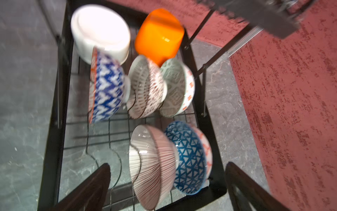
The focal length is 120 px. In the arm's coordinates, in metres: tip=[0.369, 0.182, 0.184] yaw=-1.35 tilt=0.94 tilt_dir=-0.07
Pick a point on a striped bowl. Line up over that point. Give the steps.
Striped bowl: at (151, 164)
Spot straight below the gripper: (135, 163)
Error right in the picture: about 0.029 m
Error up in the picture: about -0.002 m
Picture right, in the arm's axes = (cos(yaw), sin(yaw)) = (cos(-1.35), sin(-1.35)) = (0.219, -0.976)
Picture up, in the arm's axes = (-sin(yaw), cos(yaw)) = (0.976, 0.219)
Move = error right * picture right + error up * picture up = 0.029 * (0.219, -0.976) + (-0.002) * (0.976, 0.219) = (0.004, -0.029) m
New position = tip + move = (0.369, 0.182) + (0.004, -0.029) = (0.373, 0.153) m
Distance to move = sqrt(0.004^2 + (-0.029)^2) = 0.029 m
Lined up before moving (within 0.02 m)? 0.029 >= 0.02, so no
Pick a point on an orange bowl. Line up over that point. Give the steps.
Orange bowl: at (158, 35)
Spot straight below the gripper: (135, 163)
Error right in the picture: about 0.014 m
Error up in the picture: about 0.230 m
Picture right, in the arm's axes = (cos(yaw), sin(yaw)) = (cos(-1.35), sin(-1.35)) = (0.219, -0.976)
Picture up, in the arm's axes = (-sin(yaw), cos(yaw)) = (0.976, 0.219)
Move = error right * picture right + error up * picture up = 0.014 * (0.219, -0.976) + 0.230 * (0.976, 0.219) = (0.228, 0.037) m
New position = tip + move = (0.369, 0.182) + (0.228, 0.037) = (0.597, 0.219) m
Distance to move = sqrt(0.228^2 + 0.037^2) = 0.231 m
Lined up before moving (within 0.02 m)? 0.231 >= 0.02, so no
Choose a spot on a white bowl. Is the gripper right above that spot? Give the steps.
White bowl: at (100, 31)
Spot straight below the gripper: (135, 163)
Error right in the picture: about -0.093 m
Error up in the picture: about 0.210 m
Picture right, in the arm's axes = (cos(yaw), sin(yaw)) = (cos(-1.35), sin(-1.35)) = (0.219, -0.976)
Picture up, in the arm's axes = (-sin(yaw), cos(yaw)) = (0.976, 0.219)
Move = error right * picture right + error up * picture up = -0.093 * (0.219, -0.976) + 0.210 * (0.976, 0.219) = (0.185, 0.137) m
New position = tip + move = (0.369, 0.182) + (0.185, 0.137) = (0.554, 0.319) m
Distance to move = sqrt(0.185^2 + 0.137^2) = 0.230 m
Lined up (within 0.02 m)? 0.230 >= 0.02, so no
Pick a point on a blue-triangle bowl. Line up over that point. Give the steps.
Blue-triangle bowl: at (189, 158)
Spot straight below the gripper: (135, 163)
Error right in the picture: about 0.085 m
Error up in the picture: about 0.007 m
Picture right, in the arm's axes = (cos(yaw), sin(yaw)) = (cos(-1.35), sin(-1.35)) = (0.219, -0.976)
Picture up, in the arm's axes = (-sin(yaw), cos(yaw)) = (0.976, 0.219)
Move = error right * picture right + error up * picture up = 0.085 * (0.219, -0.976) + 0.007 * (0.976, 0.219) = (0.025, -0.081) m
New position = tip + move = (0.369, 0.182) + (0.025, -0.081) = (0.394, 0.101) m
Distance to move = sqrt(0.025^2 + (-0.081)^2) = 0.085 m
Lined up before moving (within 0.02 m)? 0.085 >= 0.02, so no
